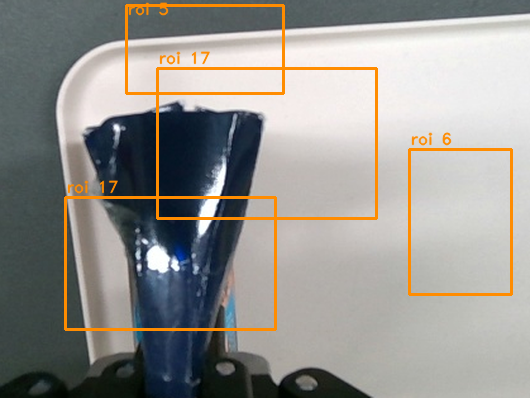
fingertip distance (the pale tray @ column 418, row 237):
156 mm
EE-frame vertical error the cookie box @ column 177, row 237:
Up: 43 mm
